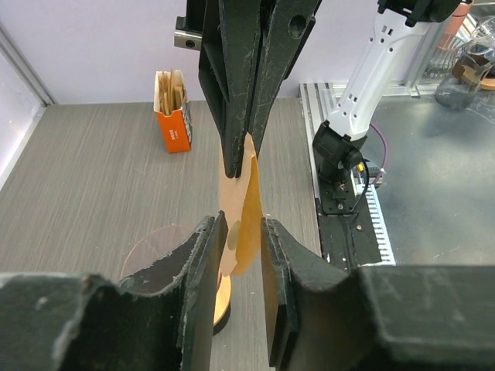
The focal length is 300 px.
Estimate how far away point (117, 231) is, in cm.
61.2
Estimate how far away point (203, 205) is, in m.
0.64
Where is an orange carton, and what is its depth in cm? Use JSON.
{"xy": [171, 106], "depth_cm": 64.8}
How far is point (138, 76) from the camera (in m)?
0.82
